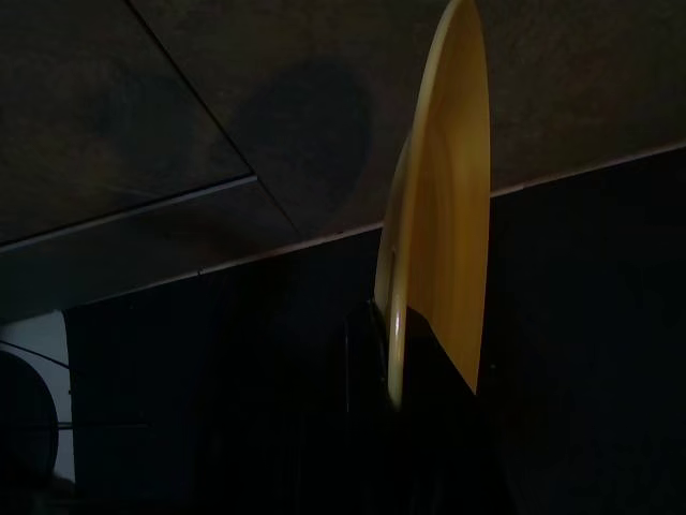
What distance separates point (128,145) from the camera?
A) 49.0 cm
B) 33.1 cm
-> B
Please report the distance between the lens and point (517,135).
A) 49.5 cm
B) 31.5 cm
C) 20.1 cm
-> A
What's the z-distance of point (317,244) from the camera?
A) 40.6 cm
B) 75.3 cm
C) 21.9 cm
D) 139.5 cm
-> B
